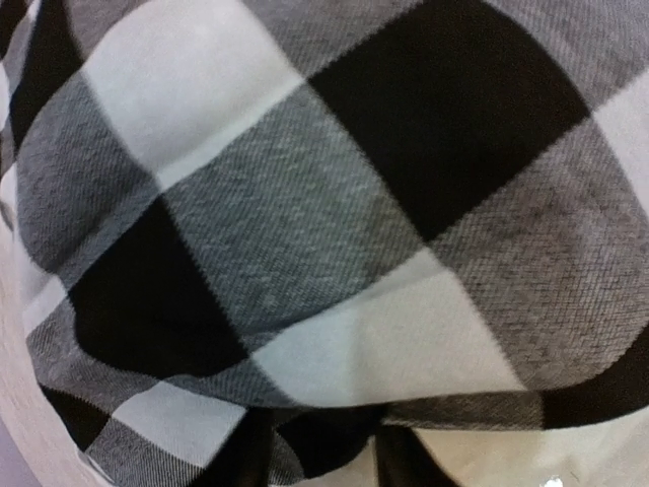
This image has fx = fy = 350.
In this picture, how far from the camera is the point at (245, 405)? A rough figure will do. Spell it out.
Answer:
Eight centimetres.
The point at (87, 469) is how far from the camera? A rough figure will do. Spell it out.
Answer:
Sixteen centimetres.
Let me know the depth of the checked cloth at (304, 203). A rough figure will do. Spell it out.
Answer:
Six centimetres.
